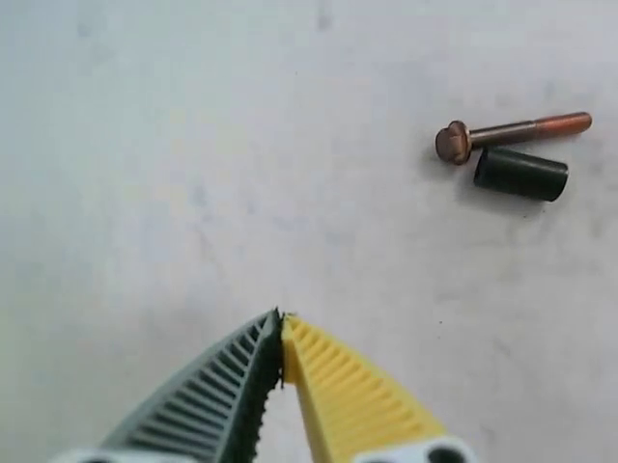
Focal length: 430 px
Input: How far away does the bare table at (193,145) sit from the point where this was shot? Tell me briefly.
Output: The bare table at (193,145) sits about 22.0 cm away.
Input: What depth would a depth sensor at the camera report for the spot at (232,68)? Tell me briefly.
Output: Somewhere near 24.1 cm.
Input: Find the depth of the loose bolt at (512,133). Tell me briefly.
Output: Its depth is about 20.4 cm.
Input: How far do you reckon the loose bolt at (512,133) is from the spot at (162,175)? Tell me briefly.
Output: Roughly 16.8 cm.
Input: Which one is deeper in the image, the spot at (210,98) or the spot at (460,124)? Tell me briefly.
Output: the spot at (210,98)
Input: Give me the range from the camera to the spot at (556,114). Tell me briefly.
Output: That's 21.7 cm.
Input: Please compute the straight-line distance between the spot at (210,98) and the bare table at (193,145). Tell me briefly.
Output: ~3.0 cm
Input: Say the depth of the spot at (162,175). Tell me briefly.
Output: Roughly 21.4 cm.
